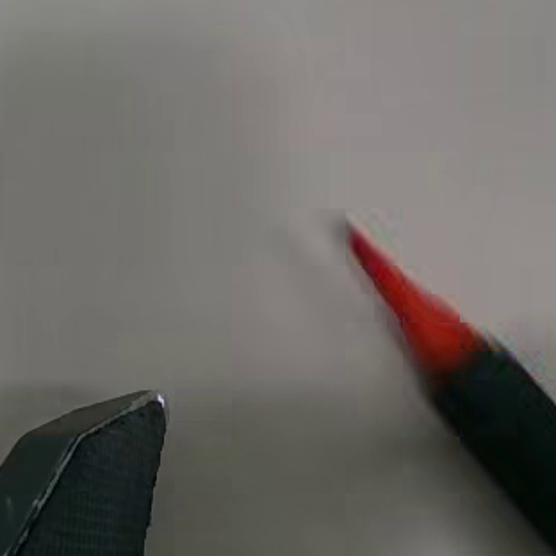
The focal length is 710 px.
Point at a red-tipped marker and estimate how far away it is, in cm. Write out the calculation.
Pixel: (442, 343)
Opposite edges: (356, 259), (462, 365)
Span in pixels = √((462 − 356)² + (365 − 259)²) = 150 px
Physical span ≈ 2.7 cm
Distance = focal length × physical span / span in pixels = 710 × 2.7 / 150 = 12.8 cm
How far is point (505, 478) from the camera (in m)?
0.11
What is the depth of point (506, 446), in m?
0.11
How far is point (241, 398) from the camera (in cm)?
11.5
